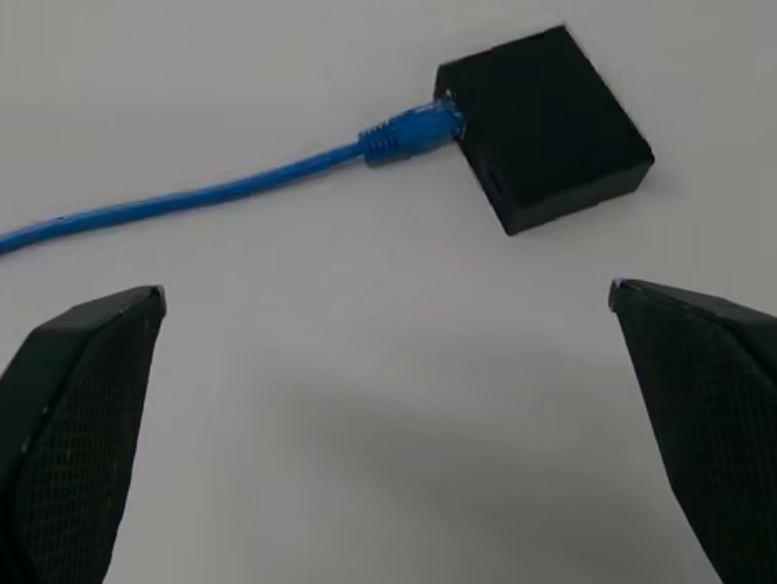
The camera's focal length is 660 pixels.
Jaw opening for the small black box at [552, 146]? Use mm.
around 42 mm

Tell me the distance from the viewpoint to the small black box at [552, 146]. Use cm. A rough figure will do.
around 18 cm

